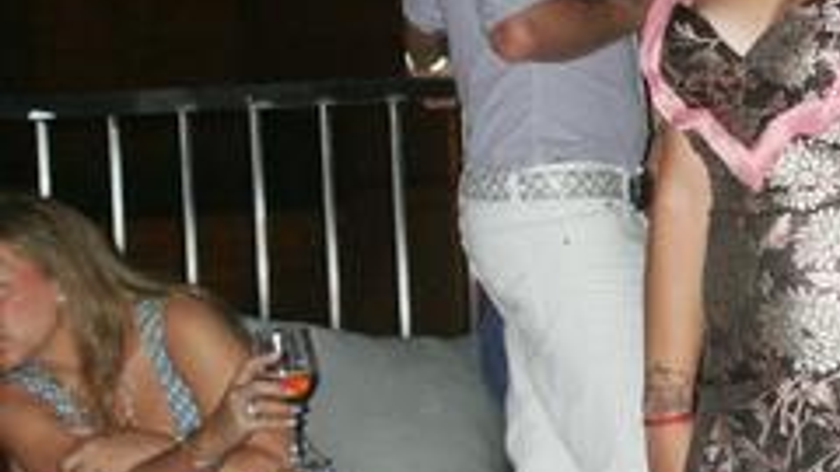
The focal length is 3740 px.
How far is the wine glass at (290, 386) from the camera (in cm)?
643.4
